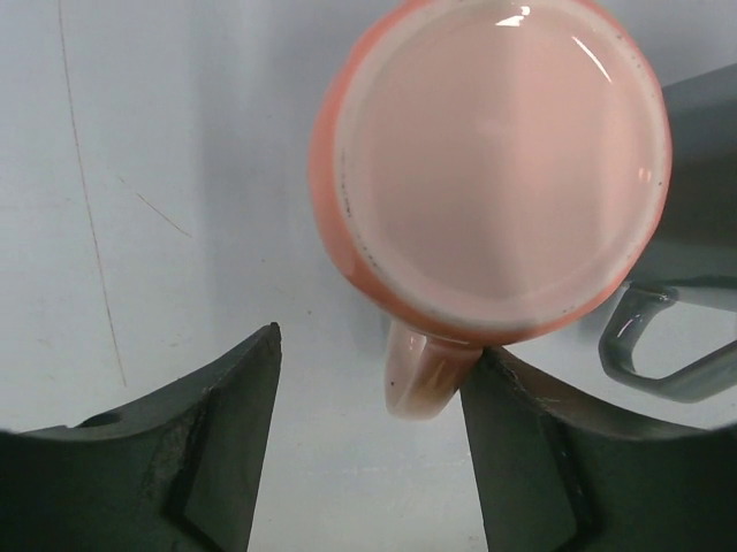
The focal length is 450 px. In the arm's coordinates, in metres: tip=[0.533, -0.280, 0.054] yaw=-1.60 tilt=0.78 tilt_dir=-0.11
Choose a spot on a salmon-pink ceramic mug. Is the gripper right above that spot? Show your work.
Salmon-pink ceramic mug: at (489, 152)
Going straight down, the gripper lands at: (361, 313)
Offset right in the picture: about 0.022 m
Offset up in the picture: about 0.050 m
Picture right, in the arm's axes = (cos(yaw), sin(yaw)) = (cos(-1.60), sin(-1.60)) = (-0.029, -1.000)
Picture up, in the arm's axes = (-sin(yaw), cos(yaw)) = (1.000, -0.029)
Move = offset right * picture right + offset up * picture up = 0.022 * (-0.029, -1.000) + 0.050 * (1.000, -0.029) = (0.049, -0.023) m
Target = tip + move = (0.533, -0.280) + (0.049, -0.023) = (0.582, -0.303) m
Length of the move = sqrt(0.049^2 + (-0.023)^2) = 0.054 m
Lined up (within 0.02 m)? 0.054 >= 0.02, so no
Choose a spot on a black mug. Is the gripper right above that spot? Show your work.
Black mug: at (686, 265)
Going straight down, the gripper lands at: (361, 313)
Offset right in the picture: about 0.097 m
Offset up in the picture: about 0.023 m
Picture right, in the arm's axes = (cos(yaw), sin(yaw)) = (cos(-1.60), sin(-1.60)) = (-0.029, -1.000)
Picture up, in the arm's axes = (-sin(yaw), cos(yaw)) = (1.000, -0.029)
Move = offset right * picture right + offset up * picture up = 0.097 * (-0.029, -1.000) + 0.023 * (1.000, -0.029) = (0.020, -0.098) m
Target = tip + move = (0.533, -0.280) + (0.020, -0.098) = (0.553, -0.378) m
Length of the move = sqrt(0.020^2 + (-0.098)^2) = 0.100 m
Lined up (within 0.02 m)? 0.100 >= 0.02, so no
